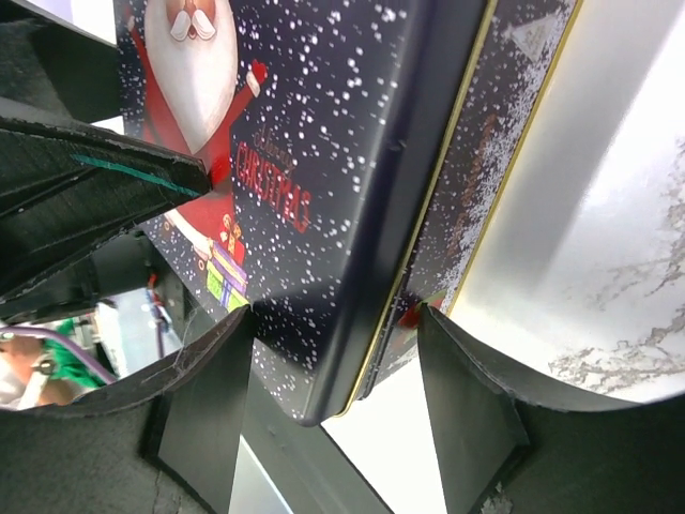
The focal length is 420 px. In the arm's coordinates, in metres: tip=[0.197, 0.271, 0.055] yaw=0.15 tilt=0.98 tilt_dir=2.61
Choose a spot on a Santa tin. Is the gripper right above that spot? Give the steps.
Santa tin: pixel (353, 127)
Going straight down, the gripper lands at: (335, 316)
Error right in the picture ≈ 0.032 m
Error up in the picture ≈ 0.065 m
Picture right, in the arm's axes = (cos(yaw), sin(yaw)) = (cos(0.15), sin(0.15)) = (0.989, 0.149)
Picture up, in the arm's axes = (-sin(yaw), cos(yaw)) = (-0.149, 0.989)
Move = error right · picture right + error up · picture up = 0.032 · (0.989, 0.149) + 0.065 · (-0.149, 0.989) = (0.022, 0.069) m
Target = tip + move = (0.197, 0.271) + (0.022, 0.069) = (0.219, 0.340) m
Distance to move = √(0.022² + 0.069²) = 0.072 m
Lined up (within 0.02 m)? 0.072 ≥ 0.02, so no
